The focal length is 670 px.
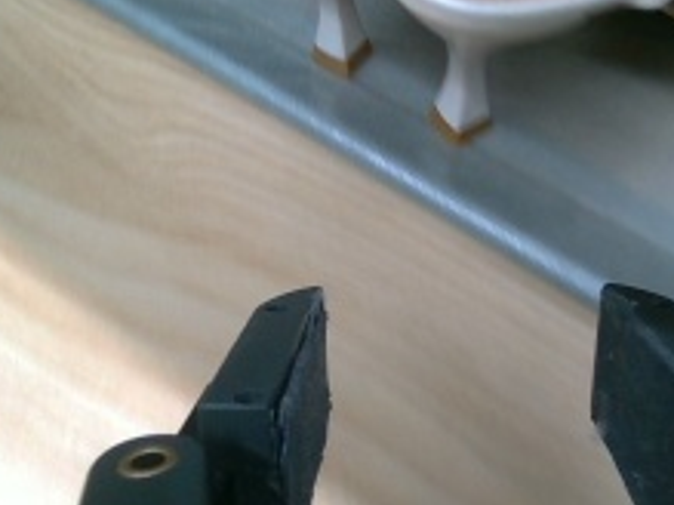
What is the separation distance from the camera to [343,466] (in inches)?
6.93

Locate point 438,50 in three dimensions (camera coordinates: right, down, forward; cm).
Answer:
(3.6, -7.0, 23.5)

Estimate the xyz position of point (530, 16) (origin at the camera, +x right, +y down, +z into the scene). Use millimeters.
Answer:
(46, -56, 157)

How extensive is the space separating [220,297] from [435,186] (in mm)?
74

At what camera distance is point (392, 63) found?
0.773ft

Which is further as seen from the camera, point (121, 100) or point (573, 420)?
point (121, 100)

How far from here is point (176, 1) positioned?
10.38 inches

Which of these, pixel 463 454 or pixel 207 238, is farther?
pixel 207 238

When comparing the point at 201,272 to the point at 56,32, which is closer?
the point at 201,272

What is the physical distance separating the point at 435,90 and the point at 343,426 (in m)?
0.117

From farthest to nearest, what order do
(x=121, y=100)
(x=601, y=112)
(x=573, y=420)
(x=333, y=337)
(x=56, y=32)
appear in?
1. (x=56, y=32)
2. (x=121, y=100)
3. (x=601, y=112)
4. (x=333, y=337)
5. (x=573, y=420)

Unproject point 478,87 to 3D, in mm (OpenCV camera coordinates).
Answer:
(44, -51, 206)

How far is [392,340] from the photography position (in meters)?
0.190

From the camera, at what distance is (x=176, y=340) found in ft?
0.659

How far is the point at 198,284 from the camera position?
0.208m

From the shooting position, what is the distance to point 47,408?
197 millimetres

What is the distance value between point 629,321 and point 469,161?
131mm

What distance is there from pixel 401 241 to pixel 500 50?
0.264 ft

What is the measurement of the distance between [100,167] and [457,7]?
13.5 cm

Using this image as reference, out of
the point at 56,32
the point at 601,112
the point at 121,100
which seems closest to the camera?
the point at 601,112

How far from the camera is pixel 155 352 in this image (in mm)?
200

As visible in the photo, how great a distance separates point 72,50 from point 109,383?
0.133 m

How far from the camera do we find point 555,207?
0.200 meters
